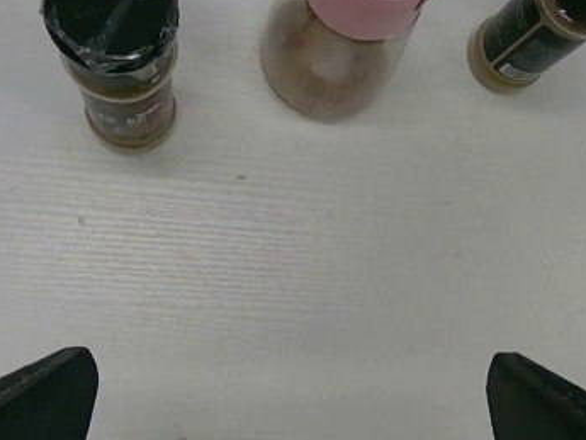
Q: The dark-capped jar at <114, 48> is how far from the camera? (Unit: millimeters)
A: 208 millimetres.
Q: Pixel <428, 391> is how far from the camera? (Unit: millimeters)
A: 312 millimetres.
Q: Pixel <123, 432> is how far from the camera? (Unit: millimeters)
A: 288 millimetres.
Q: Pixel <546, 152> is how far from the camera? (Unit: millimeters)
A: 343 millimetres.
